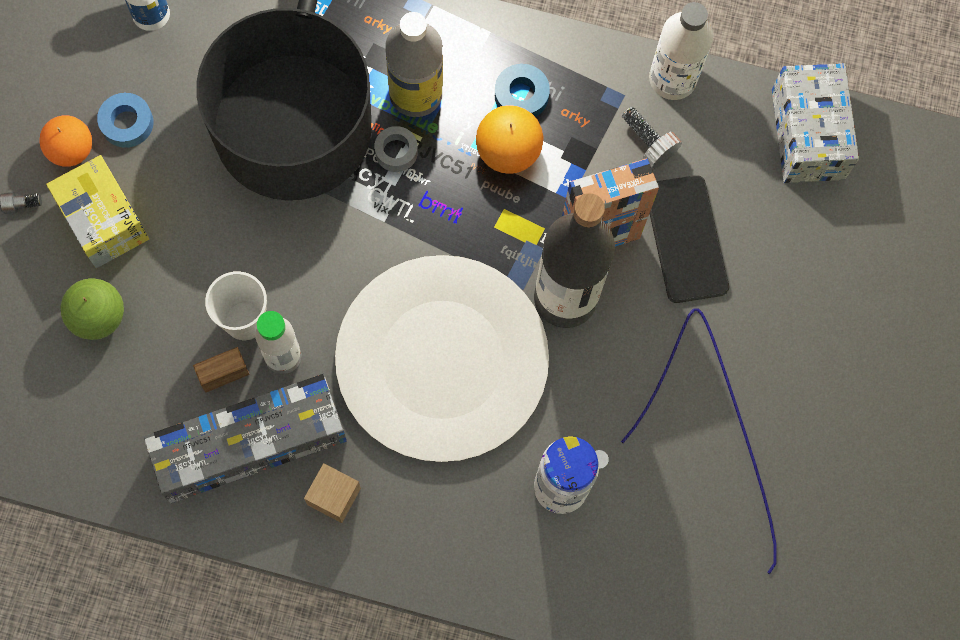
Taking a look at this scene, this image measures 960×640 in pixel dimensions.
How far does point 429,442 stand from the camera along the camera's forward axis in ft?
5.633

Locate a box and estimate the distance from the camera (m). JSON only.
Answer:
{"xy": [244, 439], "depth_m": 1.661}

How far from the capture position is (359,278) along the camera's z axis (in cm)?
178.4

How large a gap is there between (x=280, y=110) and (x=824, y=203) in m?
0.675

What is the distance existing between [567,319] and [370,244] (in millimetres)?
256

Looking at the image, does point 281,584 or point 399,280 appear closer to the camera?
point 399,280

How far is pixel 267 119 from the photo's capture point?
1.835 m

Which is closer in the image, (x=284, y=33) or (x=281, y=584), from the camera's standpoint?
(x=284, y=33)

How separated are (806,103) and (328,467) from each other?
0.712 metres

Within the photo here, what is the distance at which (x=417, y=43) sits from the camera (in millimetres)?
1700

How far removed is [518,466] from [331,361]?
0.251 metres

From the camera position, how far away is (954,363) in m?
1.772

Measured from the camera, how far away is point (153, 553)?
2.504m

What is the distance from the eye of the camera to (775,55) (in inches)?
110.00

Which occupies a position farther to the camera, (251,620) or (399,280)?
(251,620)

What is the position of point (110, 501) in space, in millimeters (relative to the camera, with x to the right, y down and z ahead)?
(-420, 206, 1701)

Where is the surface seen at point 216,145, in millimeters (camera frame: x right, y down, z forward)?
(-307, -203, 1743)

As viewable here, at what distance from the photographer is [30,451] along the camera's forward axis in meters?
1.715
